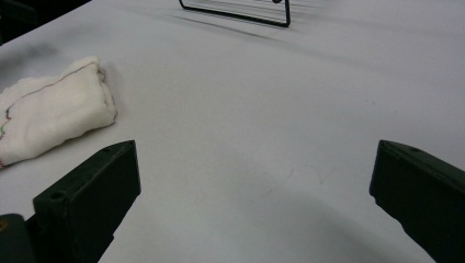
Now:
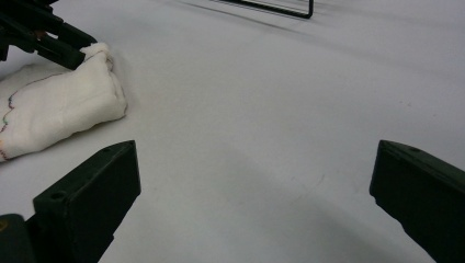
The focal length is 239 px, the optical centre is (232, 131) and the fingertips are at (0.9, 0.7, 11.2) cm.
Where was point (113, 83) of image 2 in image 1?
[104, 93]
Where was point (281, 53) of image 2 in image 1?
[260, 60]
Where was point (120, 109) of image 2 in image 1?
[109, 116]
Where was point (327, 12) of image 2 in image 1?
[304, 21]
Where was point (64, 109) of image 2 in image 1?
[56, 117]
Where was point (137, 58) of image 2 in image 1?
[128, 69]
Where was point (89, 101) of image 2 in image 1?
[80, 109]
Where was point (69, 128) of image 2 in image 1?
[62, 135]
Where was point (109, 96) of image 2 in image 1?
[99, 105]
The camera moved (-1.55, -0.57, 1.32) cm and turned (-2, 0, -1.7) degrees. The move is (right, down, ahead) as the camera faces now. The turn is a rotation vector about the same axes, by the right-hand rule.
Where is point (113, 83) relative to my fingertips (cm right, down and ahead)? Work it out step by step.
In image 1: (104, 93)
Lens distortion: small
Corrected for the turn = (104, 93) rotated by (2, 0, 1.7) degrees = (104, 81)
Parallax in x = 104 − 113 = -9 px, too small to triangulate
Depth by eye ≈ 22.3 cm
Right of the camera = (x − centre x) × depth / focal length = (113 − 232) × 22.3 / 239 = -11.1 cm
Down from the camera = (y − centre y) × depth / focal length = (83 − 131) × 22.3 / 239 = -4.5 cm
Offset = (right, down, depth) − fingertips = (-11.1, -4.5, 22.3) − (0.9, 0.7, 11.2) = (-12.0, -5.2, 11.1) cm
If I closed now, would that point be between the fingertips? no
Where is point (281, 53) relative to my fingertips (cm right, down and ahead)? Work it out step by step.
In image 1: (260, 60)
Lens distortion: small
Corrected for the turn = (260, 60) rotated by (2, 0, 1.7) degrees = (263, 52)
Parallax in x = 263 − 281 = -18 px
Pixels from centre = 263 − 232 = 31 px
Depth = (focal length × move right − pixels from centre × move ahead) / parallax = (239 × (-1.55) − 31 × 1.32) / (-18) = (-370.45 − 40.92) / (-18) = -411.37 / (-18) = 22.9 cm
Right of the camera = (x − centre x) × depth / focal length = (281 − 232) × 22.9 / 239 = 4.7 cm
Down from the camera = (y − centre y) × depth / focal length = (53 − 131) × 22.9 / 239 = -7.5 cm
Offset = (right, down, depth) − fingertips = (4.7, -7.5, 22.9) − (0.9, 0.7, 11.2) = (3.8, -8.2, 11.7) cm
If I closed now, would that point be between the fingertips? no
